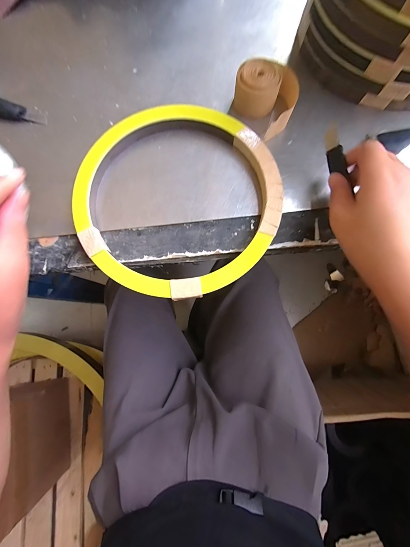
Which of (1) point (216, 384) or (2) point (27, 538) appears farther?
(2) point (27, 538)

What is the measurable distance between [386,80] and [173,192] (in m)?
0.26

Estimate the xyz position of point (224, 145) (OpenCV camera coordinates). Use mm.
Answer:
(24, -157, 286)

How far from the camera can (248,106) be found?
0.917ft

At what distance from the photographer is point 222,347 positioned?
456mm

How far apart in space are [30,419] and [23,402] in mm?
63

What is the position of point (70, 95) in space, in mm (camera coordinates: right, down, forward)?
(-172, -228, 298)

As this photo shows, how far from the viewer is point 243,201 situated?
0.877 ft

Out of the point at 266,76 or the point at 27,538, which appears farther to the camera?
the point at 27,538

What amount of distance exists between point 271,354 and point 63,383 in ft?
2.49

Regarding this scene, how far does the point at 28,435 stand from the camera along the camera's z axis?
24.68 inches

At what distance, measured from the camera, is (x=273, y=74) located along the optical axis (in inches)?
10.28

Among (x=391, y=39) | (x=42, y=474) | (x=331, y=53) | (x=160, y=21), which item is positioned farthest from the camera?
(x=42, y=474)

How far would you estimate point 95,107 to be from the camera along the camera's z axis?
297 mm

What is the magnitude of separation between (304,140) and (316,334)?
885 mm

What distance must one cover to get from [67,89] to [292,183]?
31.0 cm

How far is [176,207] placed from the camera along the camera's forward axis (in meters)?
0.27

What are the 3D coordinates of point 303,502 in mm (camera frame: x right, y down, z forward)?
(132, 306, 311)

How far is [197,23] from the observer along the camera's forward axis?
0.32 meters

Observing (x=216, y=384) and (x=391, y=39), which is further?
(x=216, y=384)

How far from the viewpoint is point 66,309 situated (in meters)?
0.95

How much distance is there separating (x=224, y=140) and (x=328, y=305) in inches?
34.48

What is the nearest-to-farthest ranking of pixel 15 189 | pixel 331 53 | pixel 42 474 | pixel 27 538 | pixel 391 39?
pixel 15 189 < pixel 391 39 < pixel 331 53 < pixel 42 474 < pixel 27 538
